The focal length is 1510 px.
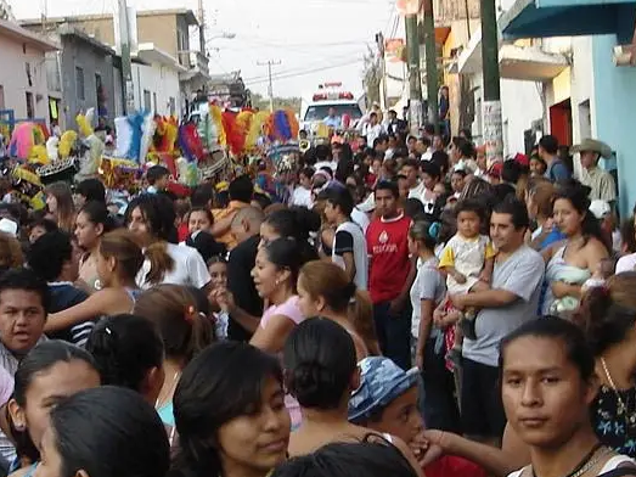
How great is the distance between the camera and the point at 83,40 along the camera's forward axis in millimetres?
56285

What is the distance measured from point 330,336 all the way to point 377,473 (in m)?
1.55

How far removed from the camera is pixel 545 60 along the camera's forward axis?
23.1 m

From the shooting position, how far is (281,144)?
44.5 metres

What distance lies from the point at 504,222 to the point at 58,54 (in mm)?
44388

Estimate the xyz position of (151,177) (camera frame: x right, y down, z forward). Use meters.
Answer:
(-1.96, -0.72, 17.79)

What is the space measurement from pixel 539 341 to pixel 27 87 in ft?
151

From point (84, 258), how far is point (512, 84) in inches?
1007

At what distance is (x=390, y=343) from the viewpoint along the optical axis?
12719 millimetres

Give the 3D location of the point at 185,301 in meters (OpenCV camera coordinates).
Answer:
(-0.50, 0.24, 5.71)

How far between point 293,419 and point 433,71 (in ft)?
108

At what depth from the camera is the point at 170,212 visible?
9.62 m

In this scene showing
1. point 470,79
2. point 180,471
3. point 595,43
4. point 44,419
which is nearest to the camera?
point 180,471

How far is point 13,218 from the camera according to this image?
1440 cm

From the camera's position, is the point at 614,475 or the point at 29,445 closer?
the point at 614,475

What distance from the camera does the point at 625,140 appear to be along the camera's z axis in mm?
17255

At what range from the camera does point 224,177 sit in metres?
27.5

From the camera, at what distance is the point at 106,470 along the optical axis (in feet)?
9.96

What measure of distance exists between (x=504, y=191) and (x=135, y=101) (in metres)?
55.3

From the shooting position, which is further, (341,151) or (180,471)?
(341,151)

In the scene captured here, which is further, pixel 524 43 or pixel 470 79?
pixel 470 79

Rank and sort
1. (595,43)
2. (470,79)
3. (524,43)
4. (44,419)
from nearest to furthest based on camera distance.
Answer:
(44,419) < (595,43) < (524,43) < (470,79)

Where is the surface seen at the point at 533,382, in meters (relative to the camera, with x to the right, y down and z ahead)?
(0.52, 0.35, 3.67)
